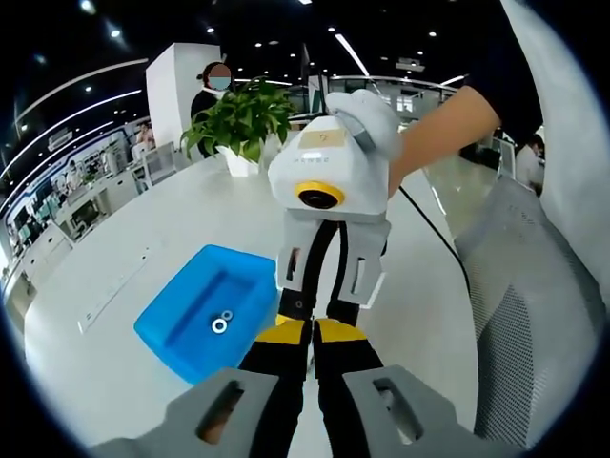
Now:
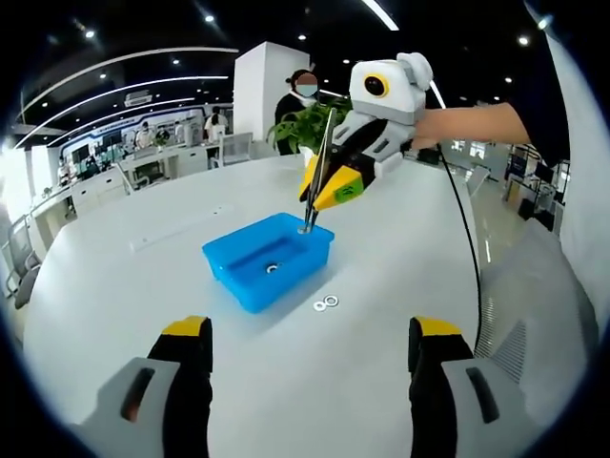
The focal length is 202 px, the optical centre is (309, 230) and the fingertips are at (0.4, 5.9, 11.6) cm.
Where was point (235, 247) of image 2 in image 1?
[169, 310]
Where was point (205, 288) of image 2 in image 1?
[152, 371]
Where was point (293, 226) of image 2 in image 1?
[223, 259]
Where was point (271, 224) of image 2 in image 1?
[199, 263]
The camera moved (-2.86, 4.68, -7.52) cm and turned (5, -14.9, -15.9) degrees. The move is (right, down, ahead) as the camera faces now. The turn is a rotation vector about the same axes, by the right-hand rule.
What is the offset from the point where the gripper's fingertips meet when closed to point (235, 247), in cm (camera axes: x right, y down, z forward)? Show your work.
In image 1: (169, 310)
Lens distortion: too large to triangulate
Depth ≈ 30.8 cm
Right of the camera ≈ -11.7 cm
Down from the camera ≈ 2.8 cm
From the fingertips = (right, down, depth) - fingertips = (-11.7, 2.8, 30.8) - (0.4, 5.9, 11.6) = (-12.1, -3.1, 19.2) cm
Between the fingers? no
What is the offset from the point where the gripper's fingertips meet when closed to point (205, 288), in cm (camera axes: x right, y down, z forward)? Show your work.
In image 1: (152, 371)
Lens distortion: too large to triangulate
Depth ≈ 25.8 cm
Right of the camera ≈ -15.1 cm
Down from the camera ≈ 8.5 cm
From the fingertips = (right, down, depth) - fingertips = (-15.1, 8.5, 25.8) - (0.4, 5.9, 11.6) = (-15.5, 2.6, 14.2) cm
Between the fingers? no
